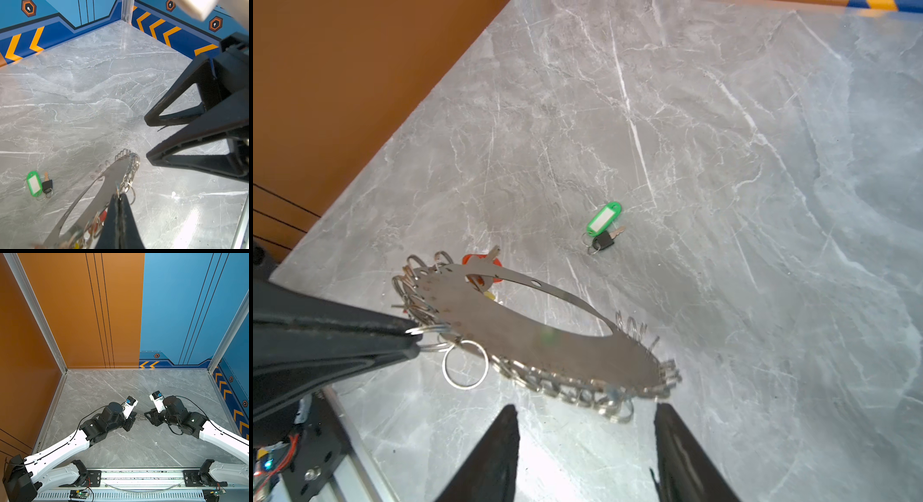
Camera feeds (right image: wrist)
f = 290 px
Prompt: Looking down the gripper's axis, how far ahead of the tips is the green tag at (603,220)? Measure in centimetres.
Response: 25.4 centimetres or so.

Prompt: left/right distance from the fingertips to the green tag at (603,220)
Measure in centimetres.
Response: 2.3 centimetres to the right to line up with the green tag at (603,220).

